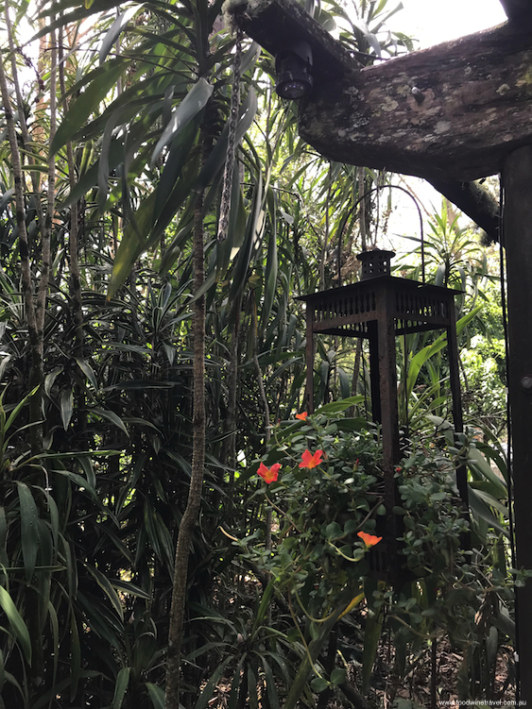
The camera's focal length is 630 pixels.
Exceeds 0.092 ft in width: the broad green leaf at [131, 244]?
yep

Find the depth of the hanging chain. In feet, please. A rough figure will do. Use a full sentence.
The estimated depth of the hanging chain from the camera is 4 ft.

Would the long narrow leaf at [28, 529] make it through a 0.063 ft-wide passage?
nope

